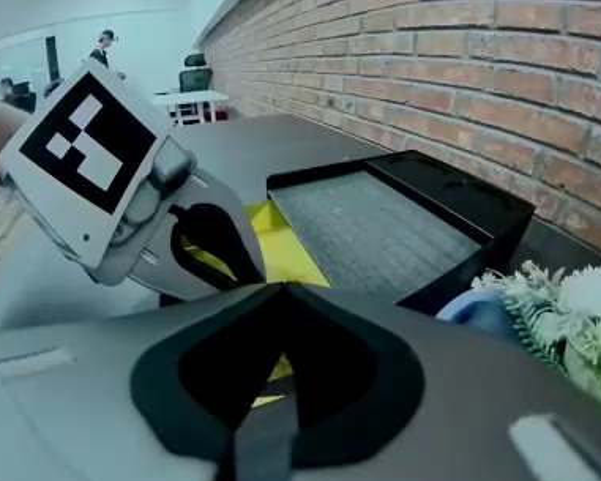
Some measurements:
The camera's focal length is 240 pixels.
Is the point at column 174, row 62 less than 200 cm out from the lens?
(a) No (b) Yes
(a)
Is the point at column 395, row 251 less than 30 cm out from the lens?
(a) Yes (b) No
(a)
Is the point at column 360, row 10 less than 110 cm out from the lens?
(a) No (b) Yes
(b)
Is the point at column 119, row 48 less than 600 cm out from the lens?
(a) Yes (b) No
(a)
Is the point at column 279, row 73 less than 53 cm out from the lens?
(a) Yes (b) No
(b)
